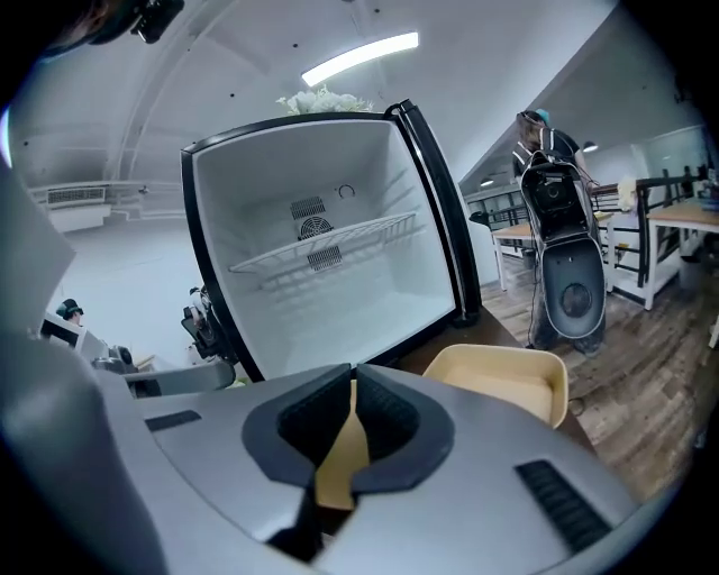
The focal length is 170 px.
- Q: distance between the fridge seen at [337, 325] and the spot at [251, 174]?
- ~0.403 metres.
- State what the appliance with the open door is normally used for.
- It is normally used to keep food and drinks cold.
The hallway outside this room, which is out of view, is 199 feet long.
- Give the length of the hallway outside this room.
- 199 feet
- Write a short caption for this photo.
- A robot gripper faces an open, empty mini fridge in a bright workspace.
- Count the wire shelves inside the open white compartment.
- There is one wire shelf.
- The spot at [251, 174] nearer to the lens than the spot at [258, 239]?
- Yes.
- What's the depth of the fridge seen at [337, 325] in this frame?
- ~0.442 metres.
